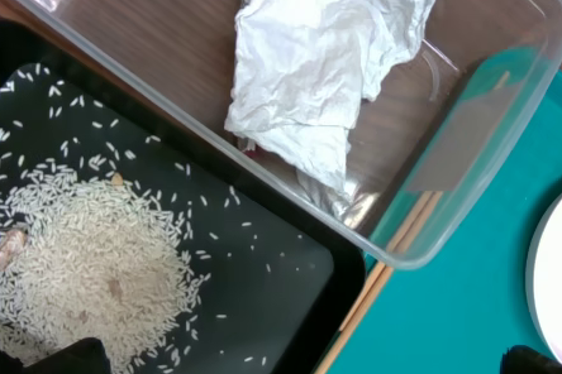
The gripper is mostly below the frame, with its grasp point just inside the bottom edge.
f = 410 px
How far to the left or right of where the gripper is pointing is the tissue seen at <325, 38>?
=> Around 0.01 metres right.
In the direction the gripper is pointing, how far off is the black tray seen at <286, 306>?
=> 0.16 metres more.
What's the approach distance from the fingertips to the tissue seen at <325, 38>?
=> It's 0.20 metres.
If you want to line up with the black tray seen at <286, 306>, is it a left or a right move?
=> Easy: left.
